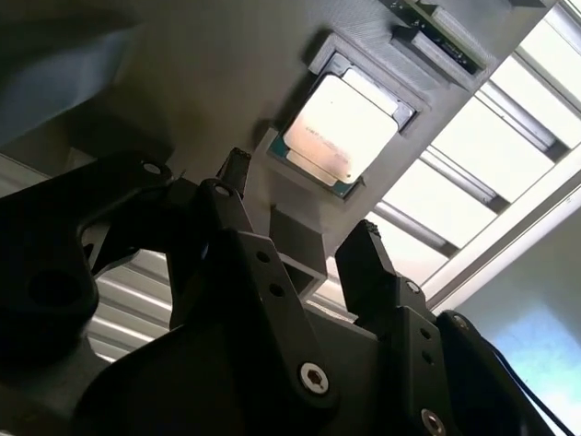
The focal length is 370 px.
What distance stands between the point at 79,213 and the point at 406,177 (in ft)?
0.55

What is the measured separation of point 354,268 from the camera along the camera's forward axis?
139mm

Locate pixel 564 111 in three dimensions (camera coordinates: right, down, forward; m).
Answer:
(0.141, -0.055, 0.185)

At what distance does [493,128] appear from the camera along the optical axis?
189mm

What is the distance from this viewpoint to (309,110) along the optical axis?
0.523 ft

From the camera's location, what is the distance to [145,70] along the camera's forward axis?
16.3cm

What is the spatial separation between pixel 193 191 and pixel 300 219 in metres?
0.10

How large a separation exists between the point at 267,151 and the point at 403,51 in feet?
0.25

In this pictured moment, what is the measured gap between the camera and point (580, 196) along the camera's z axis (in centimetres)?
21.0

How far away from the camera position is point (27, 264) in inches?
2.38

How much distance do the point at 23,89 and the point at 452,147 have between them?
186 millimetres

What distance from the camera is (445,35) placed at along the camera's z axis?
13.2cm

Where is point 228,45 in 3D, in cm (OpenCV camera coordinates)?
(-2.7, -7.6, 15.8)

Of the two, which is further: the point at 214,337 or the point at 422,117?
the point at 422,117

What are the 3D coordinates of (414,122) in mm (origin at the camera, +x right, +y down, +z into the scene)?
(57, -44, 167)

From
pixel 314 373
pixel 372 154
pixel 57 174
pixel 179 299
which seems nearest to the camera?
pixel 314 373

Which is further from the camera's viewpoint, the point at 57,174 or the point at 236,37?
the point at 57,174

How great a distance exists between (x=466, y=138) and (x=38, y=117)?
189 millimetres

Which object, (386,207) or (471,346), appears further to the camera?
(386,207)

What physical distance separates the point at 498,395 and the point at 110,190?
10.7 centimetres

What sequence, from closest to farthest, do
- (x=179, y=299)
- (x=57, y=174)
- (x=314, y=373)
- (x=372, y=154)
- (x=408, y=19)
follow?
(x=314, y=373), (x=179, y=299), (x=408, y=19), (x=372, y=154), (x=57, y=174)

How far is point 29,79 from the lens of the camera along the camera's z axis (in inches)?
3.63

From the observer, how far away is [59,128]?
17.7 cm
